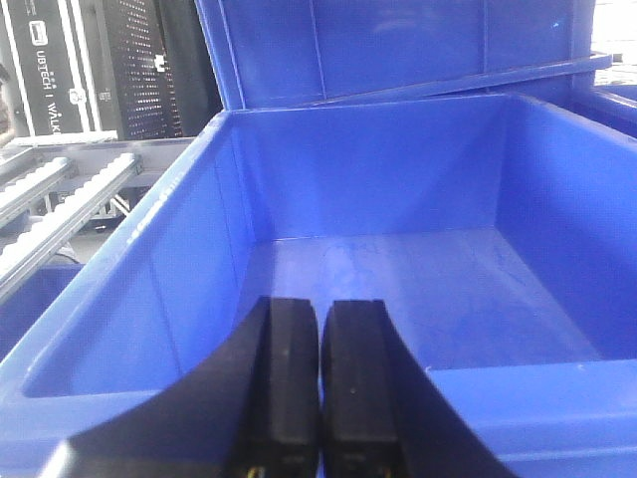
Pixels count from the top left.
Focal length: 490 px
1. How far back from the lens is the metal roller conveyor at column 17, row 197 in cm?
87.6
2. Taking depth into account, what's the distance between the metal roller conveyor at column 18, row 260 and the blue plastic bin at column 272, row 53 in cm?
42.8
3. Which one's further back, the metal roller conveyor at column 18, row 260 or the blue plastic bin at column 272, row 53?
metal roller conveyor
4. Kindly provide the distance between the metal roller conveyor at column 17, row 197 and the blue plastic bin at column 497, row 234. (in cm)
78.9
